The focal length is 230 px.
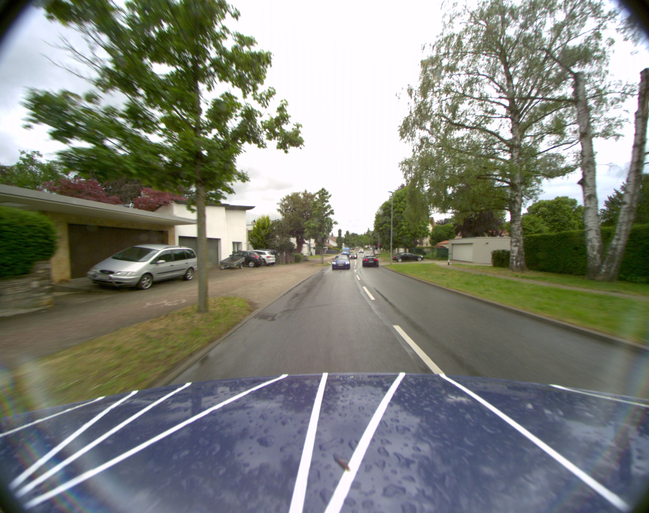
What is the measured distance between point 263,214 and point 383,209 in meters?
19.0

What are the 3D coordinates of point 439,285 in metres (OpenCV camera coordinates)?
(5.20, 1.23, 10.47)

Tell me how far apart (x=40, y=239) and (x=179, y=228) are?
9438 mm

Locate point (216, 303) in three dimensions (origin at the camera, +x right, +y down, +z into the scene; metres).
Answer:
(-3.47, 1.41, 7.28)

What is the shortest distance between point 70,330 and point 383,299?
324 inches

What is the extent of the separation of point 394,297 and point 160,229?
13.3 m

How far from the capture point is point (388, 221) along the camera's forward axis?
35845mm

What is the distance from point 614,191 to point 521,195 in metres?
48.6

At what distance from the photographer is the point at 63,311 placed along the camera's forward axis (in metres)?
6.29

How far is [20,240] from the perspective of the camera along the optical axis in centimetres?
527

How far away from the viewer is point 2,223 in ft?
16.4

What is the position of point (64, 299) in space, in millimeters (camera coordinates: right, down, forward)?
(-8865, 1373, 7744)

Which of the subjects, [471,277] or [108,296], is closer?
[108,296]

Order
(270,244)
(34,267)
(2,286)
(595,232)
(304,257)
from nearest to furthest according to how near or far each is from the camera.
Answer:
(2,286)
(34,267)
(595,232)
(270,244)
(304,257)

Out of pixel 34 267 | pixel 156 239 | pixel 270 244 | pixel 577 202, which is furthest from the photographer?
pixel 577 202

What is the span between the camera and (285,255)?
29295mm

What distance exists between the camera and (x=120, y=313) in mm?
5982

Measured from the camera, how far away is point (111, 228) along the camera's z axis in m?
10.4

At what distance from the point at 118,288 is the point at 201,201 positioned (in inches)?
237

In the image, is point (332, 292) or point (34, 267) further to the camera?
point (332, 292)

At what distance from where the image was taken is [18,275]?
17.6ft

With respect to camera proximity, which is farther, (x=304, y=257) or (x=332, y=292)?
(x=304, y=257)

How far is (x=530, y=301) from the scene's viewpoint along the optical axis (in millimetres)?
6889
